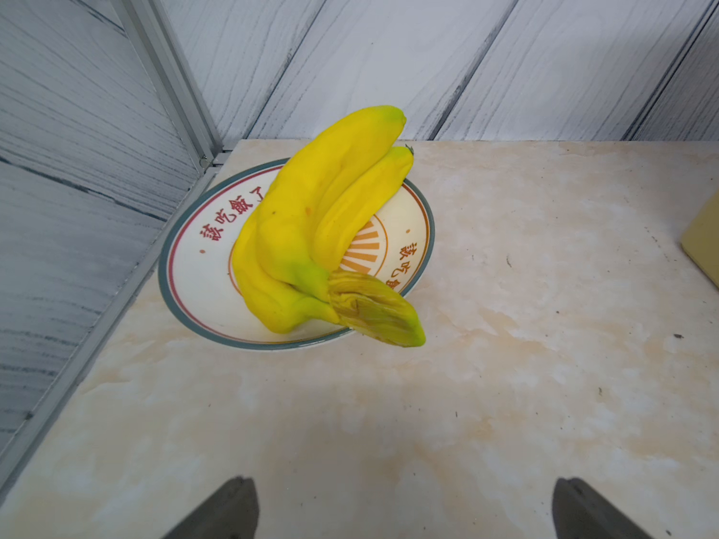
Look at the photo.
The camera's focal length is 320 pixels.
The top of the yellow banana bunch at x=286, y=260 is 7.8 centimeters above the table.
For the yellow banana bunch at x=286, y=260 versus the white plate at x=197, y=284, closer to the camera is the yellow banana bunch.
